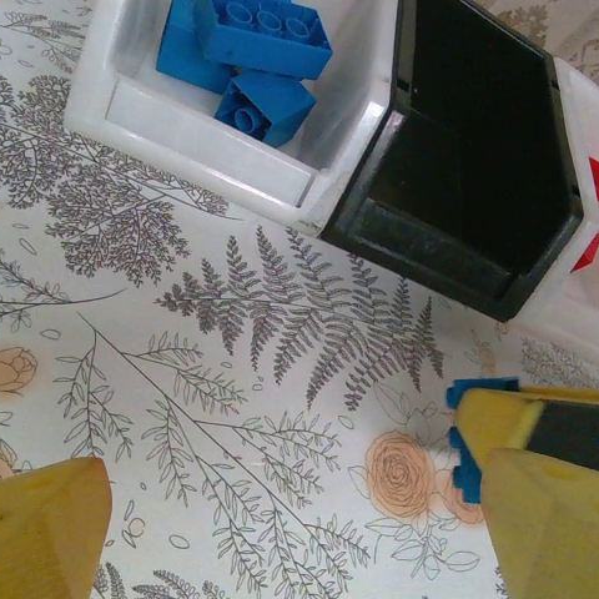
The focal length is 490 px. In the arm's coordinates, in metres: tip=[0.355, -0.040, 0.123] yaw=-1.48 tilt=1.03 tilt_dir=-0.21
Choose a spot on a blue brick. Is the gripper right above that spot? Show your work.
Blue brick: at (272, 36)
Spot straight below the gripper: (164, 522)
Offset right in the picture ≈ 0.011 m
Offset up in the picture ≈ 0.207 m
Picture right, in the arm's axes = (cos(yaw), sin(yaw)) = (cos(-1.48), sin(-1.48)) = (0.091, -0.996)
Picture up, in the arm's axes = (-sin(yaw), cos(yaw)) = (0.996, 0.091)
Move = offset right × picture right + offset up × picture up = 0.011 × (0.091, -0.996) + 0.207 × (0.996, 0.091) = (0.207, 0.008) m
Goal = tip + move = (0.355, -0.040) + (0.207, 0.008) = (0.562, -0.032) m
Distance to move = √(0.207² + 0.008²) = 0.207 m
Lined up (within 0.02 m)? 0.207 ≥ 0.02, so no
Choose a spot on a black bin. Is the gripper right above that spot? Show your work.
Black bin: at (461, 200)
Spot straight below the gripper: (164, 522)
Offset right in the picture ≈ 0.174 m
Offset up in the picture ≈ 0.206 m
Picture right, in the arm's axes = (cos(yaw), sin(yaw)) = (cos(-1.48), sin(-1.48)) = (0.091, -0.996)
Picture up, in the arm's axes = (-sin(yaw), cos(yaw)) = (0.996, 0.091)
Move = offset right × picture right + offset up × picture up = 0.174 × (0.091, -0.996) + 0.206 × (0.996, 0.091) = (0.221, -0.155) m
Goal = tip + move = (0.355, -0.040) + (0.221, -0.155) = (0.576, -0.195) m
Distance to move = √(0.221² + (-0.155)²) = 0.270 m
Lined up (within 0.02 m)? 0.270 ≥ 0.02, so no
